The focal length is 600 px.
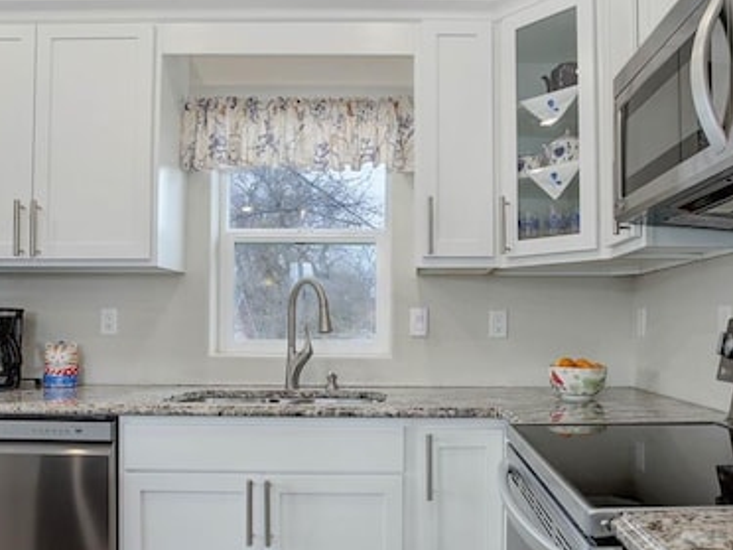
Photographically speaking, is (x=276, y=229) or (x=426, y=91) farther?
(x=276, y=229)

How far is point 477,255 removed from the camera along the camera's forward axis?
2.14 m

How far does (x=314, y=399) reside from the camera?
7.00 ft

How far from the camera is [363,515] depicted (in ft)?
5.98

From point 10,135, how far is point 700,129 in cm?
227

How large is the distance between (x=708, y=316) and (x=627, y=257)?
12.0 inches

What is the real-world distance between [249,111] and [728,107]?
6.27 feet

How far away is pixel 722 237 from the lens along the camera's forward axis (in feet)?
5.11

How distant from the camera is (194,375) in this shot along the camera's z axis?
99.0 inches

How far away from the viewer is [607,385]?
2.32 metres

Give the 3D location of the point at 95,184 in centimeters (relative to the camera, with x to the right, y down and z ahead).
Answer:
(-95, -31, 230)

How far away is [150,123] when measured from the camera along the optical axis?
90.6 inches

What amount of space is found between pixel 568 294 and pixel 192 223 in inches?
61.2

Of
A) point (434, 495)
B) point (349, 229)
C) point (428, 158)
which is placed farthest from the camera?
point (349, 229)

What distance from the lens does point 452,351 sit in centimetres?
243

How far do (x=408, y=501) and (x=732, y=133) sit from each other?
1.36 metres

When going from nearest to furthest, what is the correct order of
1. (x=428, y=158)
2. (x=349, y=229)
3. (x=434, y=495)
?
(x=434, y=495), (x=428, y=158), (x=349, y=229)

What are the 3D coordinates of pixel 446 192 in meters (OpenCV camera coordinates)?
(0.29, -0.29, 2.16)

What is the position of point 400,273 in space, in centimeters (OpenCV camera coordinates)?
(15, 0, 248)

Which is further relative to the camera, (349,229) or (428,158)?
(349,229)

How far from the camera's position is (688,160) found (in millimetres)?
1099

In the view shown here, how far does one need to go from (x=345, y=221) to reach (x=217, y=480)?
1167 millimetres

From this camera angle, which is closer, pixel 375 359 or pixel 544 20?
pixel 544 20
